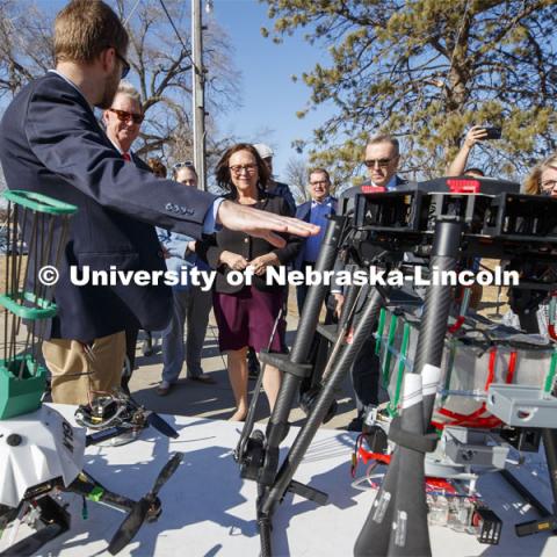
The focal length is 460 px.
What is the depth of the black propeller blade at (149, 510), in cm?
100.4
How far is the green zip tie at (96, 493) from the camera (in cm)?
100.6
